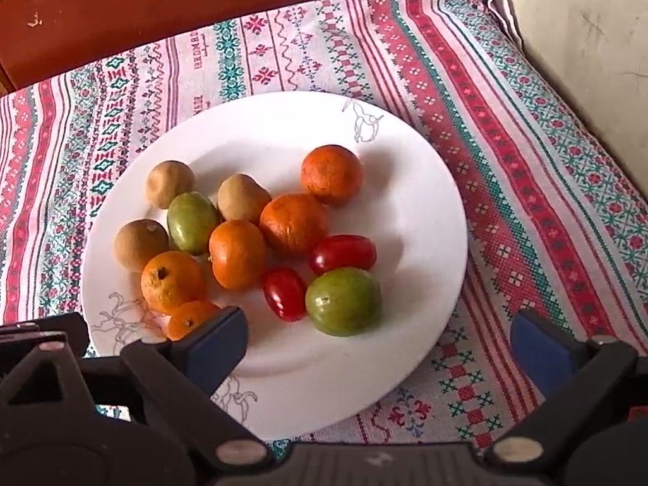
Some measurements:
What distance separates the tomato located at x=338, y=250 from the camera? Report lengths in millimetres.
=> About 212 mm.
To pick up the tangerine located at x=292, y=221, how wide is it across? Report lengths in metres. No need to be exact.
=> That'd be about 0.03 m.
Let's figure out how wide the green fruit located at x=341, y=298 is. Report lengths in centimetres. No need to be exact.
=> 3 cm wide.
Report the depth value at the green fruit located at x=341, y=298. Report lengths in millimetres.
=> I'd estimate 188 mm.
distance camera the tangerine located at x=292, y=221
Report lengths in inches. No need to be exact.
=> Depth: 8 in.
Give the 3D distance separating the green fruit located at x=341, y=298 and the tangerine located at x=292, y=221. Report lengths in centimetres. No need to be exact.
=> Around 5 cm.
